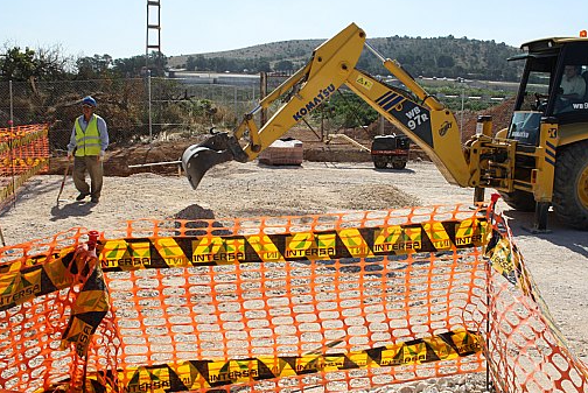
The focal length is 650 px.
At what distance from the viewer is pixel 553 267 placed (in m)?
8.26

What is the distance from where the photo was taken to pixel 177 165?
17.9m

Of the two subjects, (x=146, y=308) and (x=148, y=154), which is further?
(x=148, y=154)

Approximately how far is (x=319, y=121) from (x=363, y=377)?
25.8 m

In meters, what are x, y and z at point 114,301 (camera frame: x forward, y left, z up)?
(6.42, 1.73, -1.02)

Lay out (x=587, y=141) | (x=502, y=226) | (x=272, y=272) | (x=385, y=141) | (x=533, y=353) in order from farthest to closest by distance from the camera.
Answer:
(x=385, y=141) > (x=587, y=141) > (x=272, y=272) > (x=533, y=353) > (x=502, y=226)

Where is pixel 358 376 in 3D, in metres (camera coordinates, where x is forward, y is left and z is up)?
(4.51, -0.45, -1.24)

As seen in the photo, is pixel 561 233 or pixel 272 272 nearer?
pixel 272 272

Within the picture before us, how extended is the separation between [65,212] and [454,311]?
24.6 feet

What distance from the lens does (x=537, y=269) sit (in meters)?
8.13

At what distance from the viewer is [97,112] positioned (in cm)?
2253

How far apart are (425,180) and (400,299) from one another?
1065cm

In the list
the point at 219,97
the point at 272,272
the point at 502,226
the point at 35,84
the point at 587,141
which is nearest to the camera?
the point at 502,226

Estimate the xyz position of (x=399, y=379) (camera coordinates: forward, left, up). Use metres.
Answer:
(4.49, -0.73, -1.26)

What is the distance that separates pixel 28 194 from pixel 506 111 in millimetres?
20532

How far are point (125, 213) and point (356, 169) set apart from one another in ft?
31.3

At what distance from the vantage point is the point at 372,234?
13.8 feet

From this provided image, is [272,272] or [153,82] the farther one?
[153,82]

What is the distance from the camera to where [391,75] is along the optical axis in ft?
32.5

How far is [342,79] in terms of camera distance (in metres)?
9.04

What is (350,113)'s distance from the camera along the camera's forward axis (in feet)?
100

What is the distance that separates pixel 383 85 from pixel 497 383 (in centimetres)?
585

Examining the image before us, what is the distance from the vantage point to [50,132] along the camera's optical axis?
21.6m
